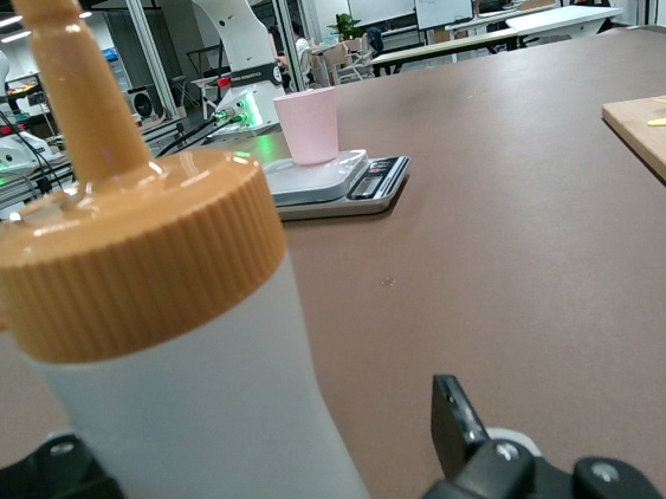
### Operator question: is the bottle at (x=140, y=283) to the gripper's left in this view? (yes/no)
yes

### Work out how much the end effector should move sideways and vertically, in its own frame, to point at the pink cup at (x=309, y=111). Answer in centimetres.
Move 1.4cm to the left and 13.9cm up.

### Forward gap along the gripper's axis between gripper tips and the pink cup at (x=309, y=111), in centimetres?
Roughly 39.0cm ahead of the tips.

